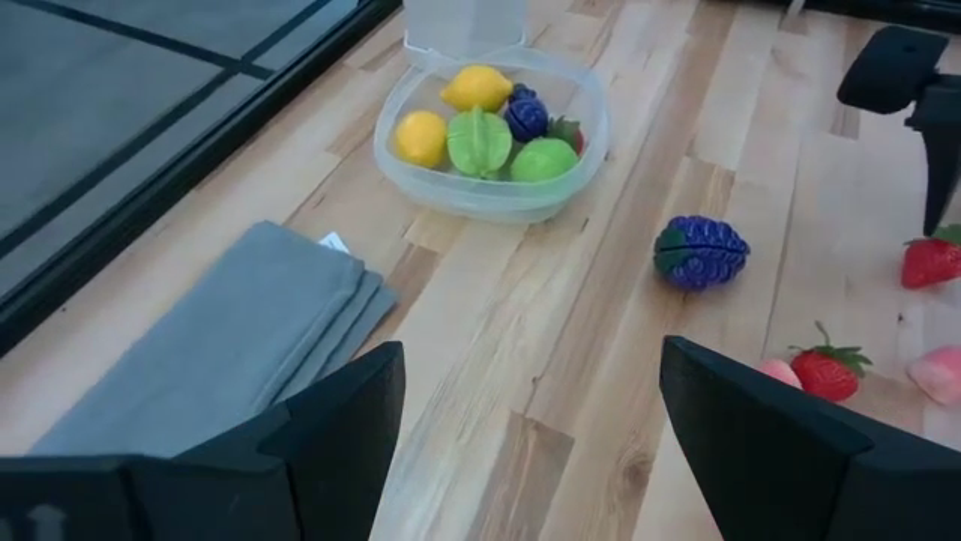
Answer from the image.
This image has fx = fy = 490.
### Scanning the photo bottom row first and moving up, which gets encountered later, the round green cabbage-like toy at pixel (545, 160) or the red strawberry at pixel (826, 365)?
the round green cabbage-like toy

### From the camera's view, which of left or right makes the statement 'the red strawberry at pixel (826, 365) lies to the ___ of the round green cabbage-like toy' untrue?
left

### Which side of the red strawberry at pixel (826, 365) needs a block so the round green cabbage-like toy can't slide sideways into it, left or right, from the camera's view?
left

